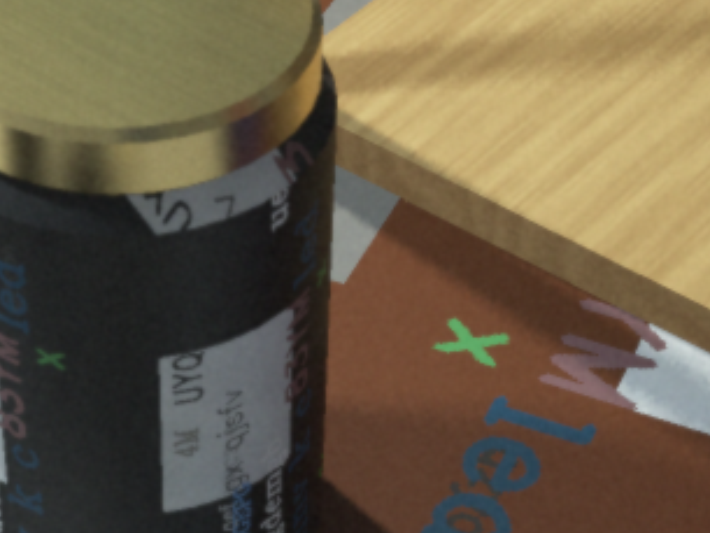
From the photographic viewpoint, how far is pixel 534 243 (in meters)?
0.582

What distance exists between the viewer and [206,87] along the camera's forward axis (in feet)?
1.346

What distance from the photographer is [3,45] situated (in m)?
0.418

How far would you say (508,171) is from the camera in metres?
0.593

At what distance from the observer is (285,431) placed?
46.4cm

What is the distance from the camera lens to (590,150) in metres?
0.601

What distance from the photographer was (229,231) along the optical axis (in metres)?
0.417
